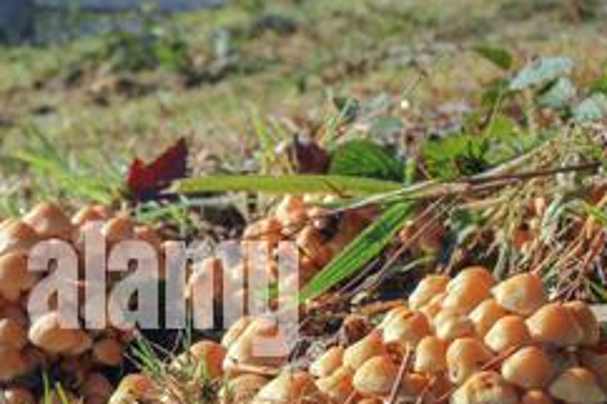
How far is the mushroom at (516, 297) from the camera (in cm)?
42.5
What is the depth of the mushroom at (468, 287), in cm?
43.8
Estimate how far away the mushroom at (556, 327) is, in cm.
40.9
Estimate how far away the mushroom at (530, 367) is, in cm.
40.3
